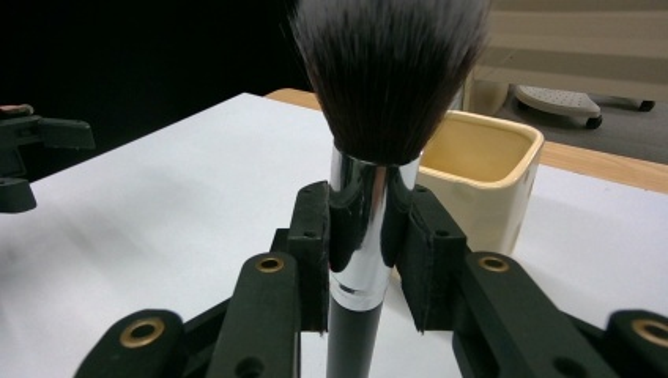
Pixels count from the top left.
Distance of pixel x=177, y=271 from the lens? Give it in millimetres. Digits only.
294
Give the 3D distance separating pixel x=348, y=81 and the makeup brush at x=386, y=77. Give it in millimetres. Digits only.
7
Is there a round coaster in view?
no
